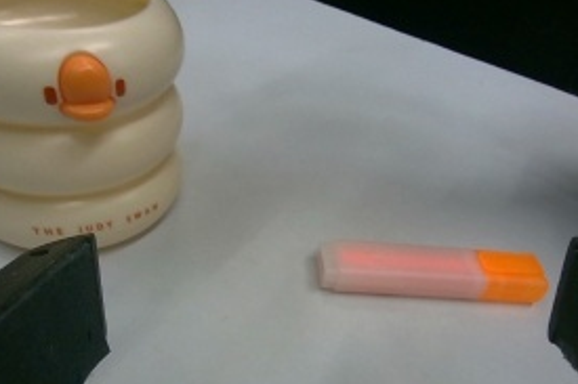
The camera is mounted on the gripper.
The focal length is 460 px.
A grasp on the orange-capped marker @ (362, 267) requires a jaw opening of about 26 millimeters.
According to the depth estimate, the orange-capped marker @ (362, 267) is 215 millimeters from the camera.
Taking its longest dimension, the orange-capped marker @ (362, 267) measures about 113 millimeters.
